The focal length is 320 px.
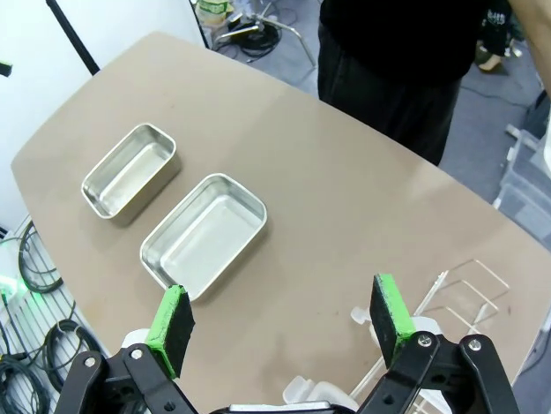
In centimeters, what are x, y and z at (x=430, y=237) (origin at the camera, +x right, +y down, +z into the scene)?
(24.3, 4.7, 46.0)

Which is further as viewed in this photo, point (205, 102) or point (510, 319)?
point (205, 102)

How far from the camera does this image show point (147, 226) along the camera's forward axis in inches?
20.88

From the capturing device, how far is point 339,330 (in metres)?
0.419

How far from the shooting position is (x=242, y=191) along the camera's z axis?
49.7 centimetres

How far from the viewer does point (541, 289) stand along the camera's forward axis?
38.7 centimetres

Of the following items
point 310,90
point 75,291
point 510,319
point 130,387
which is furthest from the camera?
point 310,90

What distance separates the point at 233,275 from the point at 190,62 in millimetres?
547

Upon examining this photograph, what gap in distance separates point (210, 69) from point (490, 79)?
211.5cm

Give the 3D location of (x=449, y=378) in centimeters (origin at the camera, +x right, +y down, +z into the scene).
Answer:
(5.5, 5.4, 8.1)

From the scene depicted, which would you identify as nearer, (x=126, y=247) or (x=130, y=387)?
(x=130, y=387)

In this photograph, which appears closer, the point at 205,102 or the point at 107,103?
the point at 205,102

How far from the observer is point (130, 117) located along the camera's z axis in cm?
66.4

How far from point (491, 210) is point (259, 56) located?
2.010 meters

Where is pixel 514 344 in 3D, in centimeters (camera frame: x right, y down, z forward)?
(36.8, 20.9, 36.1)

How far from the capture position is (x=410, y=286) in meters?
0.431

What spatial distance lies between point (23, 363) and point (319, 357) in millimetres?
733

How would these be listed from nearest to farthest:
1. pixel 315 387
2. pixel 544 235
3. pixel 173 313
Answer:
pixel 173 313
pixel 315 387
pixel 544 235

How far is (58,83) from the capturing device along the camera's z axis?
1.199 meters

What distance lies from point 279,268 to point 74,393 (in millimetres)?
410

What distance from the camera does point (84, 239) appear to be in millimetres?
537

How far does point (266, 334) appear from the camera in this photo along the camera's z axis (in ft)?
1.407

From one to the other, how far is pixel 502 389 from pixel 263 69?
2.212 m
